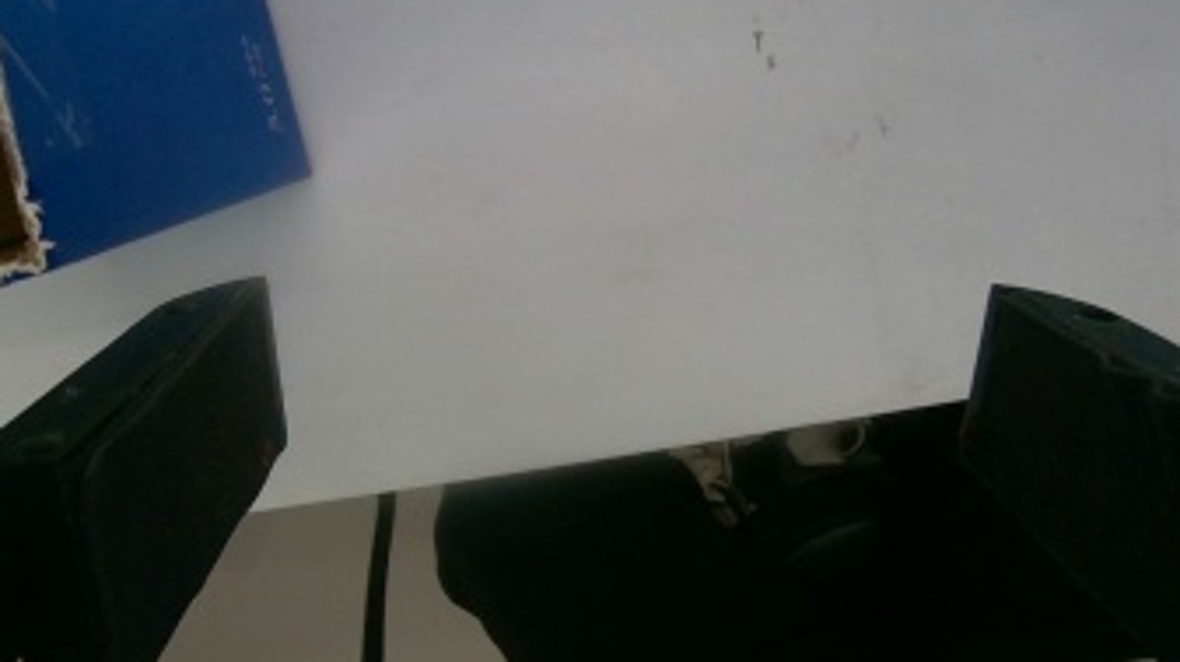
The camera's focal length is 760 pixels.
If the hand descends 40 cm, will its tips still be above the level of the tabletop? no
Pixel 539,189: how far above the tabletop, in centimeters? 0.0 cm
